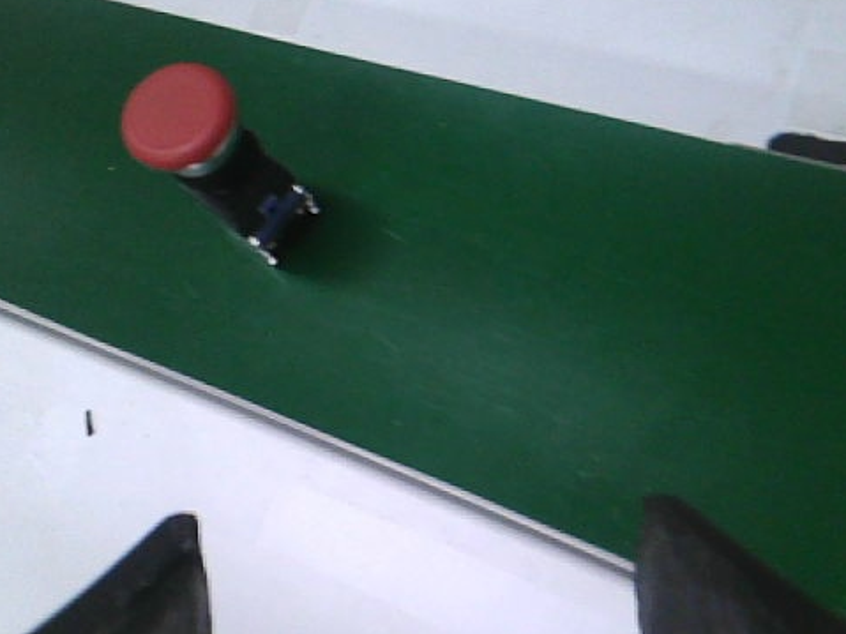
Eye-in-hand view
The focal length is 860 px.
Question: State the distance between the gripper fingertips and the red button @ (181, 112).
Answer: 7.1 inches

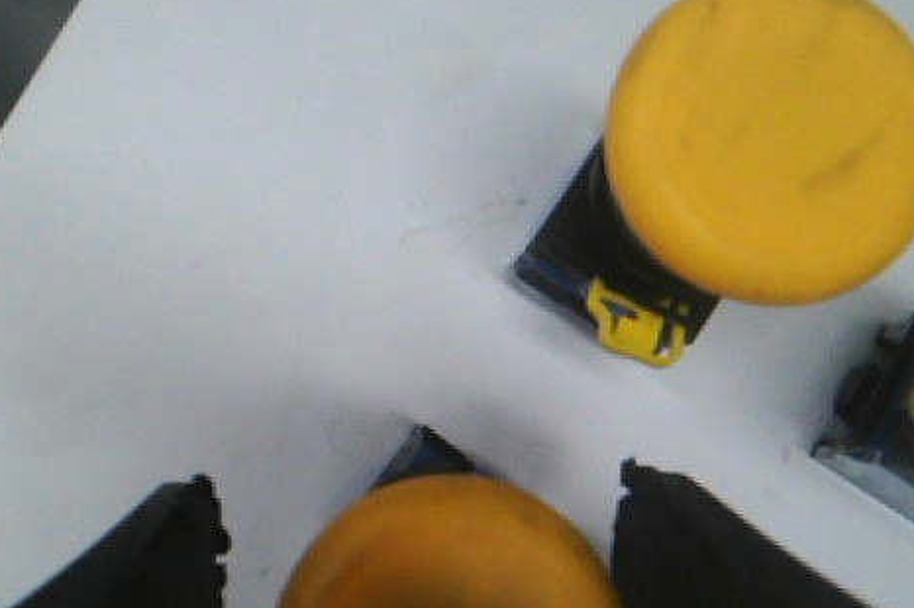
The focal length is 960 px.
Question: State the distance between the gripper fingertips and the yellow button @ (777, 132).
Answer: 2.7 inches

